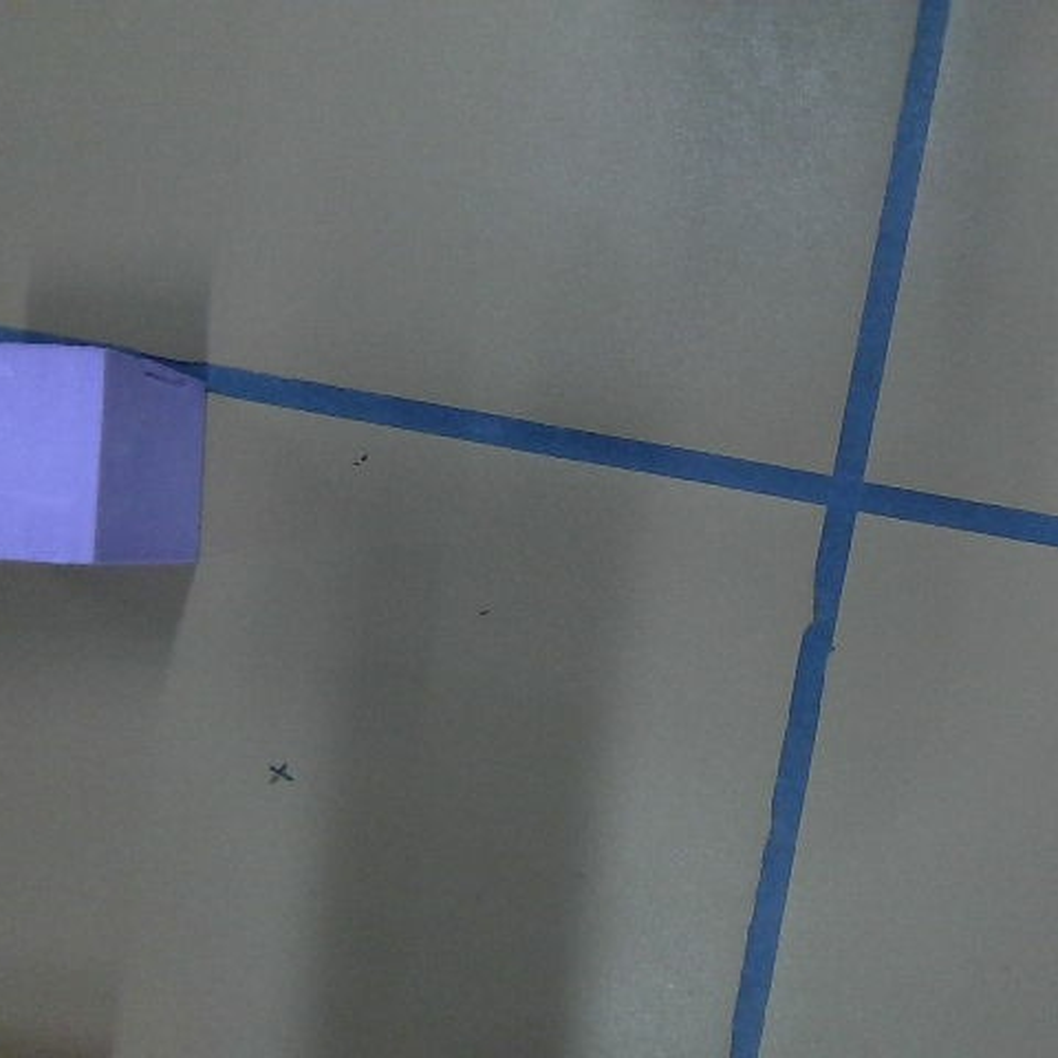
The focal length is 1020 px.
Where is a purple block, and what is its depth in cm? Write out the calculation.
Location: (84, 439)
Opposite edges: (84, 347), (84, 563)
Apparent span = 563 − 347 = 216 px
Physical span ≈ 5.9 cm
Depth = focal length × physical span ÷ apparent span = 1020 × 5.9 ÷ 216 = 27.9 cm
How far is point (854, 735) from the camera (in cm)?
33.4
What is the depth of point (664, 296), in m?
0.34
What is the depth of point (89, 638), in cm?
33.6
